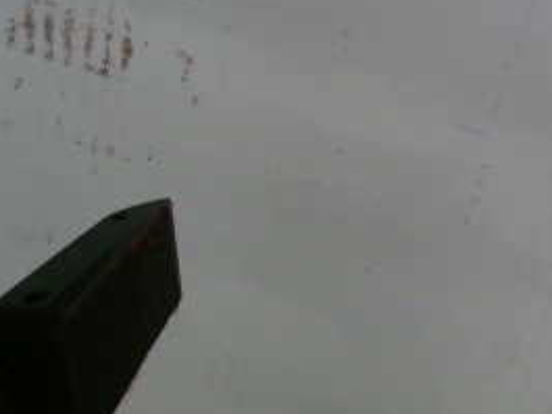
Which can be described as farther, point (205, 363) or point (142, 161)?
point (205, 363)

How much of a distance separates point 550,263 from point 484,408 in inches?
4.00

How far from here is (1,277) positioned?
0.330 meters

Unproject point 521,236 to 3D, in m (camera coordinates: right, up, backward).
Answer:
(0.138, -0.017, -0.238)

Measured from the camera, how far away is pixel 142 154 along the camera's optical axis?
28.4 cm

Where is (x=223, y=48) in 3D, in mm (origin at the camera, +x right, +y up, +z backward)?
(-28, 88, -256)

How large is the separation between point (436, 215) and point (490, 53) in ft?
0.302

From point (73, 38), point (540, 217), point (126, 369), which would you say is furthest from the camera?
point (73, 38)

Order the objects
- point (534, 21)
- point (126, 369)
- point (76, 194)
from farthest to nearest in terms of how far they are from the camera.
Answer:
point (76, 194) → point (534, 21) → point (126, 369)

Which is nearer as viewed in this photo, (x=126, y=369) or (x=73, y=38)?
(x=126, y=369)

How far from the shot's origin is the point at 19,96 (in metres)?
0.294

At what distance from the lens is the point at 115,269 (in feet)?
0.244

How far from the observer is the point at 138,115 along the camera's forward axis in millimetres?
278

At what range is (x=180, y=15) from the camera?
10.14 inches

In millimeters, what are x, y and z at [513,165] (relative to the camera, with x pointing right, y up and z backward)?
(129, 23, -231)

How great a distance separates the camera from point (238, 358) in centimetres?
30.2

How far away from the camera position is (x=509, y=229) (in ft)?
0.785

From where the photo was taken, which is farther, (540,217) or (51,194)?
(51,194)

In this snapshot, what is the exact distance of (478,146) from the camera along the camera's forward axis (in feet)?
0.765

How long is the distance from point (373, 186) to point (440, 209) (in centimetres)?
4.0

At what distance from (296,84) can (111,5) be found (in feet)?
0.376

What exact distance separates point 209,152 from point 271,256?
72 millimetres

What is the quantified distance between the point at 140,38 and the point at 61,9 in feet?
0.164
